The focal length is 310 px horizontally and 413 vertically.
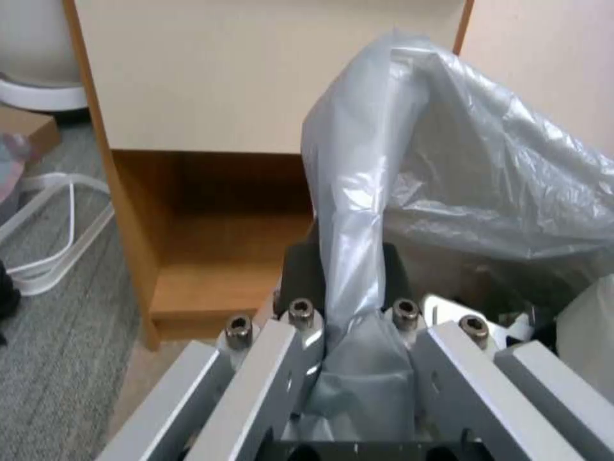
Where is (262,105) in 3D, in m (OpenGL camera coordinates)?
(-0.049, 0.099, -0.331)

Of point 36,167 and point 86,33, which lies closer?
point 86,33

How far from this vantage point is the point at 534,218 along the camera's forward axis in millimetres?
140

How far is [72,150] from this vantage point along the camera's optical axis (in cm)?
84.9

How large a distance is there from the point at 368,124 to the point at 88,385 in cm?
54.3

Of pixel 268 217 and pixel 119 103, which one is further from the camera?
pixel 268 217

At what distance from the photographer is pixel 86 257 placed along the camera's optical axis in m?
0.616

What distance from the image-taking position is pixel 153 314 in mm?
469

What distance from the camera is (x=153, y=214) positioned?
486 mm

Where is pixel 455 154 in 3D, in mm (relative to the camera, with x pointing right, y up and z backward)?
(60, 23, -128)

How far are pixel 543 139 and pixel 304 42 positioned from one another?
0.233 meters

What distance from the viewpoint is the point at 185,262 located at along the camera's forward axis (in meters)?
0.535

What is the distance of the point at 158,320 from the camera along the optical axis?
48.4 cm

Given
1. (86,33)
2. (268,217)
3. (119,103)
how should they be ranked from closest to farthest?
(86,33)
(119,103)
(268,217)

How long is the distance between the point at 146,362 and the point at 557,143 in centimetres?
54.6

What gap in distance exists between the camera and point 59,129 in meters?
0.895

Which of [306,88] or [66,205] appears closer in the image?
[306,88]

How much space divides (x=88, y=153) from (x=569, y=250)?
102.7 cm

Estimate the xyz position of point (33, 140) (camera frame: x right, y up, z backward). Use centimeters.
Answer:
(-70.0, 17.1, -78.3)

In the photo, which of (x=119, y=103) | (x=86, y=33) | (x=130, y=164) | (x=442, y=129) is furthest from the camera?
(x=130, y=164)

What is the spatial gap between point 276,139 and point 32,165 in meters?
0.794

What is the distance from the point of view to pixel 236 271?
0.537 m

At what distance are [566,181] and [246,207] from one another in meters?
0.570
